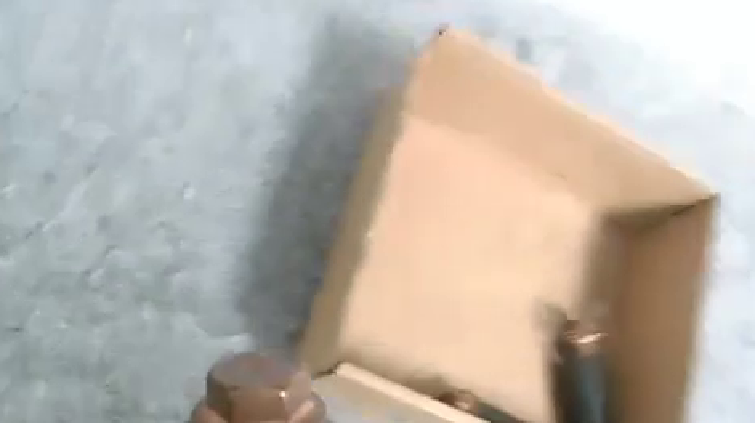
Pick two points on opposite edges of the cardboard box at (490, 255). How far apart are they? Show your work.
True span ≈ 16.5 cm
Opposite edges: (348, 205), (696, 329)
Span in pixels = √((696 − 348)² + (329 − 205)²) = 369 px
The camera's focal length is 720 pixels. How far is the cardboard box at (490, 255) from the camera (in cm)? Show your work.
Depth = focal length × true span ÷ span in pixels = 720 × 16.5 ÷ 369 = 32.2 cm
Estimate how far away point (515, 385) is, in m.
0.324
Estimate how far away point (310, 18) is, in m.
0.328
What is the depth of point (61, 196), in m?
0.274
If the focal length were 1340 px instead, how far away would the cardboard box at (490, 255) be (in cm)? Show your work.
Depth = focal length × true span ÷ span in pixels = 1340 × 16.5 ÷ 369 = 59.9 cm
